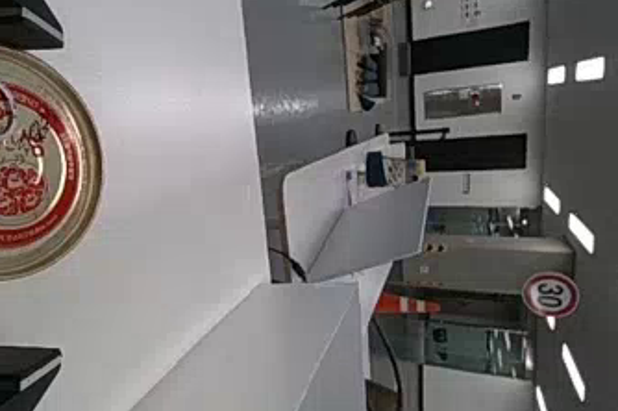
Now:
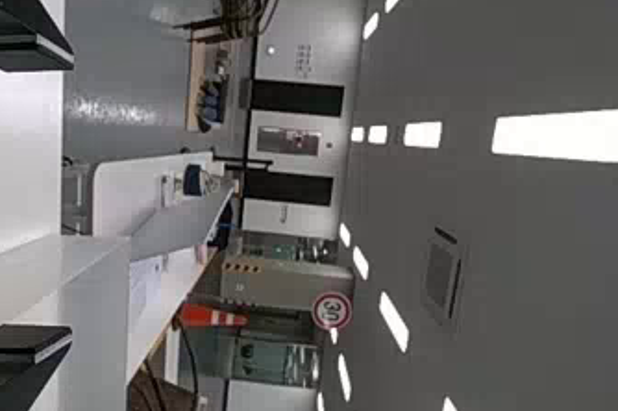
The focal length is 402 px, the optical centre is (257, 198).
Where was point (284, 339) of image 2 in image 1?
[482, 324]
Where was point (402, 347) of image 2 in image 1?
out of view
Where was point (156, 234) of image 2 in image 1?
[352, 241]
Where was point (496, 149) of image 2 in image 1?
out of view
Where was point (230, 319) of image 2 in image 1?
[421, 306]
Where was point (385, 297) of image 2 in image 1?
out of view
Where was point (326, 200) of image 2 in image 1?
[520, 162]
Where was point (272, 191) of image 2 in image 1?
[449, 160]
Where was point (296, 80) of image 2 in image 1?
[463, 30]
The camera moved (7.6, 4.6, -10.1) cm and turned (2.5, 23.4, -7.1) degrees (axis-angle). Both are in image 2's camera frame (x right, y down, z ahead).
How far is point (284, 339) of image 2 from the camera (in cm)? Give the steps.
Same point in image 1: (482, 324)
Lens distortion: small
Without the rotation = (482, 324) rotated by (-2.5, -23.4, 7.1) degrees = (284, 342)
Parallax in y = 342 − 339 = 3 px, too small to triangulate
Estimated depth ≈ 1133.6 cm
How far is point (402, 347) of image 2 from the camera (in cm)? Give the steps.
Same point in image 1: out of view, so can't triangulate
Estimated depth ≈ 473.4 cm
